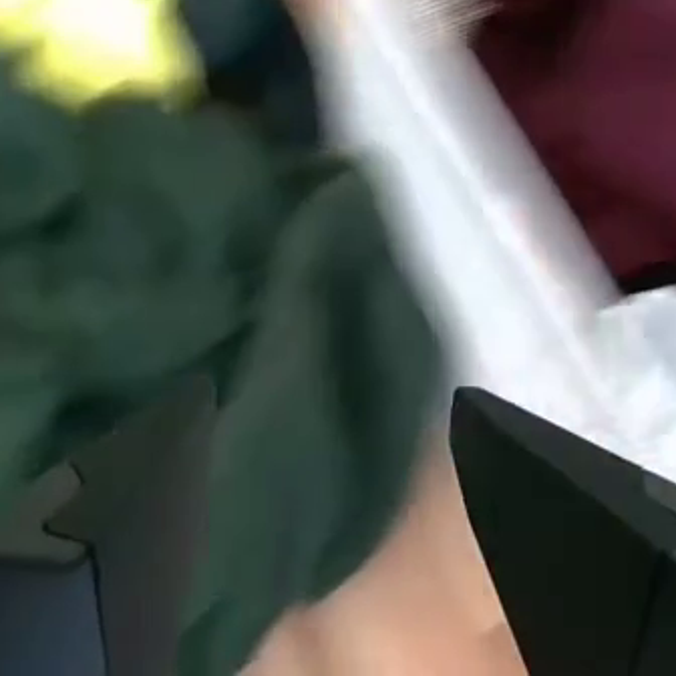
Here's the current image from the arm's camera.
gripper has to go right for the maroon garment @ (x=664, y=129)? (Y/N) Y
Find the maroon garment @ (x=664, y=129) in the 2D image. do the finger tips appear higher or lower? lower
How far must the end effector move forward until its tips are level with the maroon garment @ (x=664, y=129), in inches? 6.5in
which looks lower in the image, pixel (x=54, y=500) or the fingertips pixel (x=54, y=500)
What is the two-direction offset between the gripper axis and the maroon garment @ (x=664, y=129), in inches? right by 5.6in; up by 1.4in
